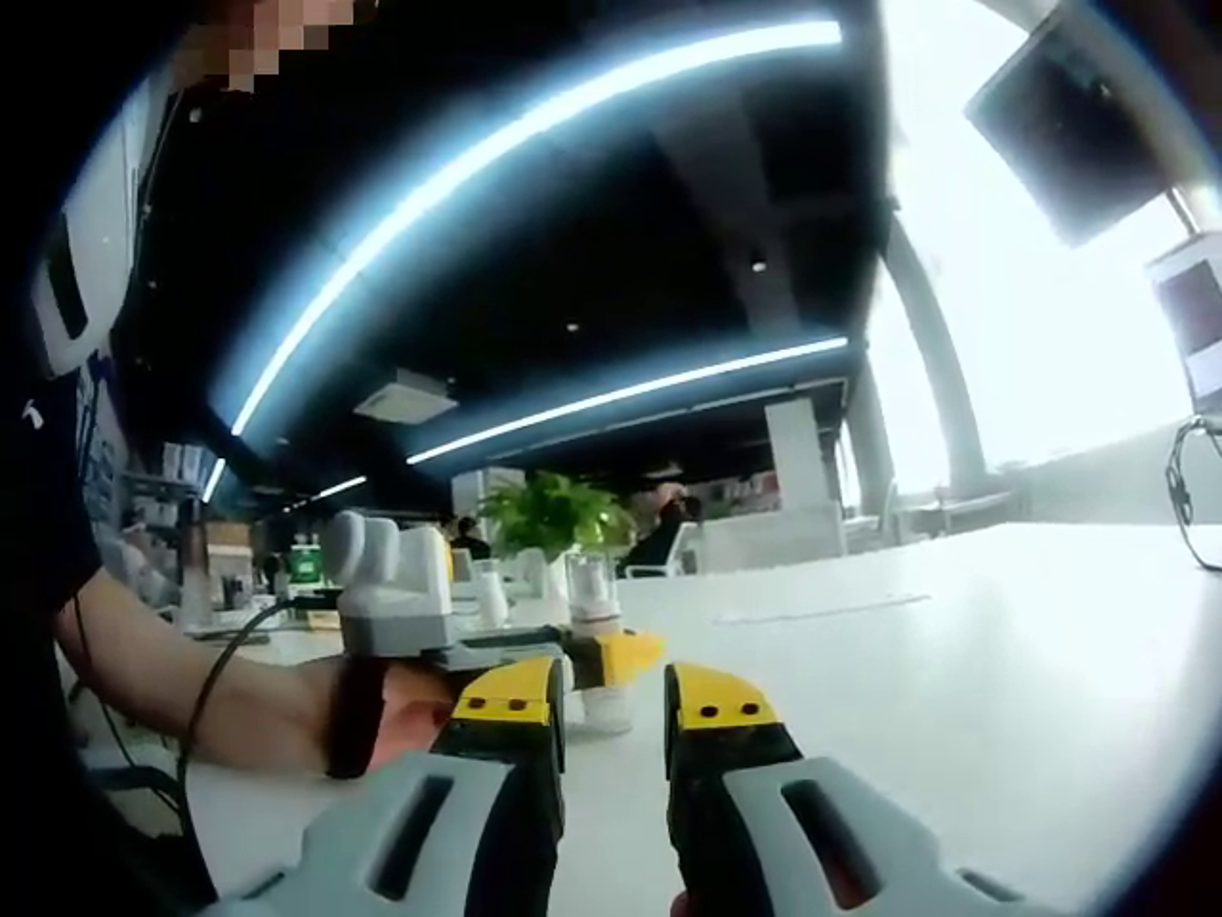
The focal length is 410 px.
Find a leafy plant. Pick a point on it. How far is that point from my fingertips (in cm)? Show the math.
Where the fingertips would meet: pixel (662, 636), depth ~ 12.8 cm
Leafy plant: pixel (554, 514), depth ~ 92.4 cm
Ahead = object depth - fingertip depth = 92.4 - 12.8 = 79.6 cm
Right of the fingertips ~ -18.2 cm
Down from the fingertips ~ 4.6 cm
Distance = sqrt(ahead**2 + right**2 + down**2) = sqrt(79.6**2 + (-18.2)**2 + 4.6**2) = 81.8 cm
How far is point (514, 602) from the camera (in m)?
0.900
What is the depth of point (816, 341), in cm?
355.8
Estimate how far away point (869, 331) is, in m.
3.272
